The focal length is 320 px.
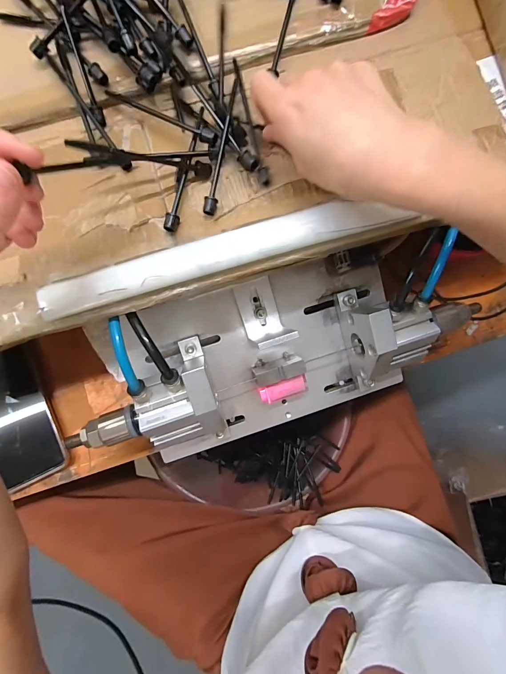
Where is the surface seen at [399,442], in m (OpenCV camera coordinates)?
(0.222, 0.159, 0.486)

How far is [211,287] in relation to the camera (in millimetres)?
248

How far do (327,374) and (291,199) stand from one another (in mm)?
186

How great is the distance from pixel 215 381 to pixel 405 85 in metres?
0.313

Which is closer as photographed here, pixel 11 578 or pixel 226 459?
pixel 11 578

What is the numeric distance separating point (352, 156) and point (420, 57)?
0.177m

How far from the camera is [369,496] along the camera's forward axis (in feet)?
1.572

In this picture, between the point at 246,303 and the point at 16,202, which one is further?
the point at 246,303

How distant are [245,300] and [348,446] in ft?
1.107

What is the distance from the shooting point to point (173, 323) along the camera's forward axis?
1.064ft

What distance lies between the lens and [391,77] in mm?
272

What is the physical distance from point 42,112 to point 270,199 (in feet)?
0.640

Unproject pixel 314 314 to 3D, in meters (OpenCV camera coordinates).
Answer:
(0.065, -0.024, 0.342)

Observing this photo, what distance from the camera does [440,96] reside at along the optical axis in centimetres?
27.3

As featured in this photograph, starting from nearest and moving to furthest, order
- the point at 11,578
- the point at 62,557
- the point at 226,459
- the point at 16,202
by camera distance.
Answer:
the point at 16,202 → the point at 11,578 → the point at 62,557 → the point at 226,459

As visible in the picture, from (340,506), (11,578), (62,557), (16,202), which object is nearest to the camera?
(16,202)

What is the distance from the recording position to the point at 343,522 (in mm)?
423

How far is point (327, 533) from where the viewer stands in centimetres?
39.7

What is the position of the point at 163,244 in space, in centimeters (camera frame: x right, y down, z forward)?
(-6.9, -7.1, 24.8)

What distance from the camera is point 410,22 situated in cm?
28.2

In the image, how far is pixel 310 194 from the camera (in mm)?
257

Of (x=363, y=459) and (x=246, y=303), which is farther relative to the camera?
(x=363, y=459)

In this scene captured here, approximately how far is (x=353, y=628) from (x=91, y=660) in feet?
1.676
